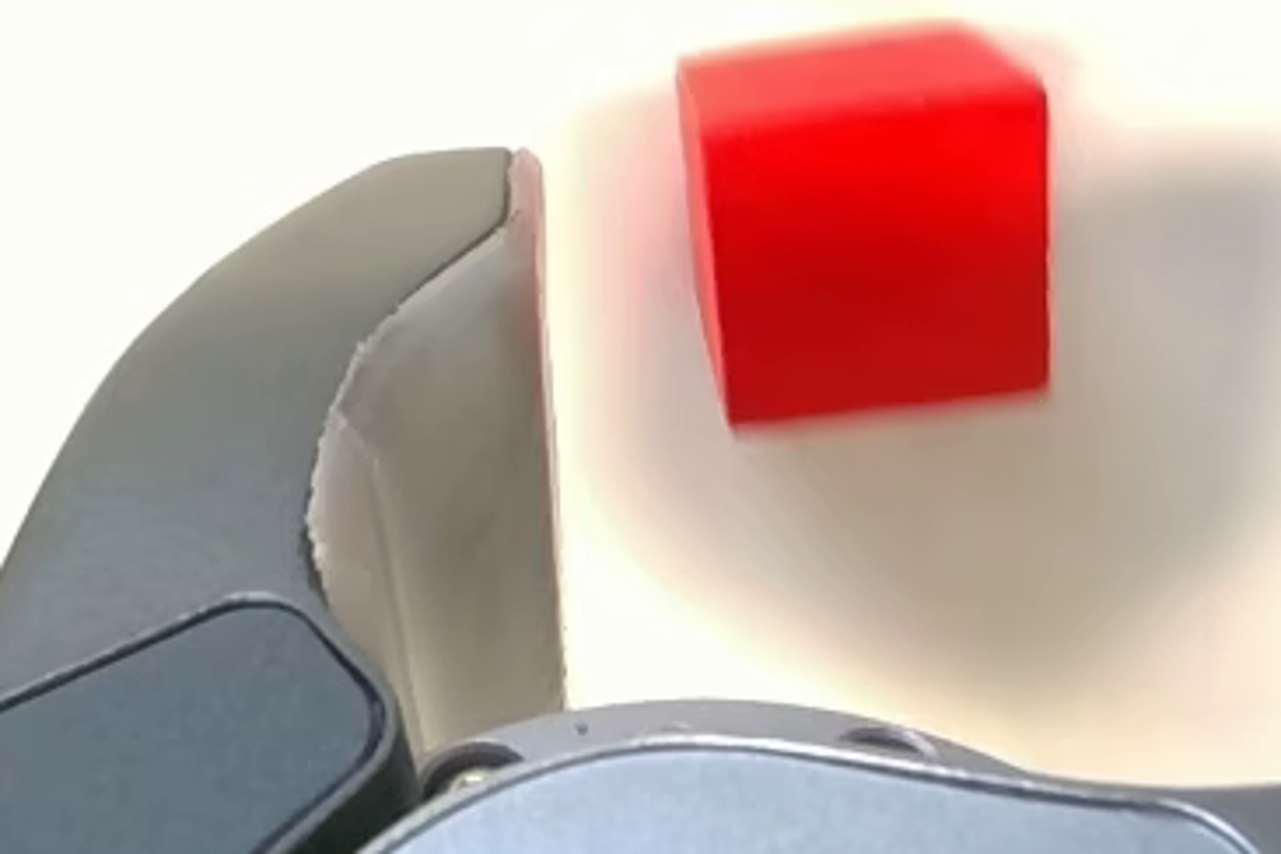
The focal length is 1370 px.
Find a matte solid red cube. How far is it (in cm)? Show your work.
Pixel: (869, 211)
Endpoints: (695, 242), (1046, 201)
Apparent size = √((1046 − 695)² + (242 − 201)²) = 353 px
Actual size ≈ 4.2 cm
Distance = focal length × actual size / apparent size = 1370 × 4.2 / 353 = 16.3 cm
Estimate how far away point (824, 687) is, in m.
0.231
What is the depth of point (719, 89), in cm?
17.6
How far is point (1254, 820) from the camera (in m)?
0.056
